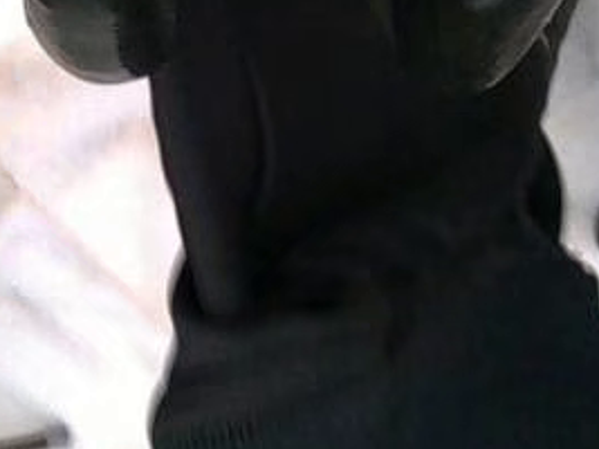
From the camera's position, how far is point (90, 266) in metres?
0.955

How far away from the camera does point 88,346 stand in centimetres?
99.3

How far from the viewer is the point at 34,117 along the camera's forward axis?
907mm

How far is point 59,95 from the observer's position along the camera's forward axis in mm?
894

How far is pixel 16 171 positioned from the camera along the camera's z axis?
36.69 inches

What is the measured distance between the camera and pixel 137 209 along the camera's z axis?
92.3cm
